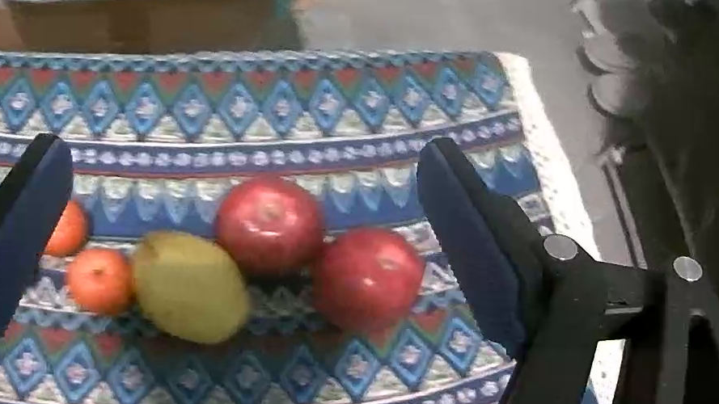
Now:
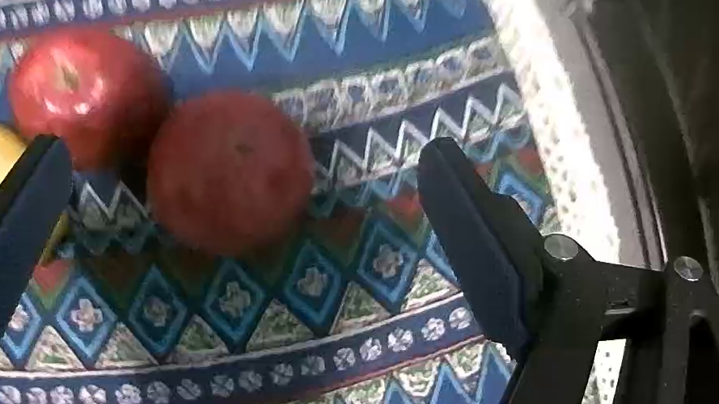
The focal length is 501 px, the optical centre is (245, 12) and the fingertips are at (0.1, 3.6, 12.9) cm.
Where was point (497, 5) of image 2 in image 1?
[543, 169]
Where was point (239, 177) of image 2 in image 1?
[386, 282]
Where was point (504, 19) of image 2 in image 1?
[547, 179]
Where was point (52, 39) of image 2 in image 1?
[248, 182]
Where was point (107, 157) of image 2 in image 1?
[285, 267]
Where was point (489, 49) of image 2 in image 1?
[537, 201]
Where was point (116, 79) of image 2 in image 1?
[303, 215]
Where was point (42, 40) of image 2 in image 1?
[233, 181]
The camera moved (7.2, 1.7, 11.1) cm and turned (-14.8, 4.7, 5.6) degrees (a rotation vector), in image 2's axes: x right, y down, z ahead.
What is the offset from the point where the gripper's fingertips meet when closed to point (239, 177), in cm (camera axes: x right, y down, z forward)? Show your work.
Same point in image 1: (386, 282)
Lens distortion: too large to triangulate
Depth by eye ≈ 17.8 cm
Right of the camera ≈ -0.2 cm
Down from the camera ≈ 6.1 cm
From the fingertips = (right, down, depth) - fingertips = (-0.2, 6.1, 17.8) - (0.1, 3.6, 12.9) = (-0.3, 2.5, 4.9) cm
Between the fingers? no
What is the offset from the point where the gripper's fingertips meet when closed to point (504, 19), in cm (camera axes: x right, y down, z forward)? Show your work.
Same point in image 1: (547, 179)
Lens distortion: too large to triangulate
Depth by eye ≈ 25.6 cm
Right of the camera ≈ 14.6 cm
Down from the camera ≈ 0.4 cm
From the fingertips = (right, down, depth) - fingertips = (14.6, 0.4, 25.6) - (0.1, 3.6, 12.9) = (14.5, -3.2, 12.7) cm
Between the fingers? no
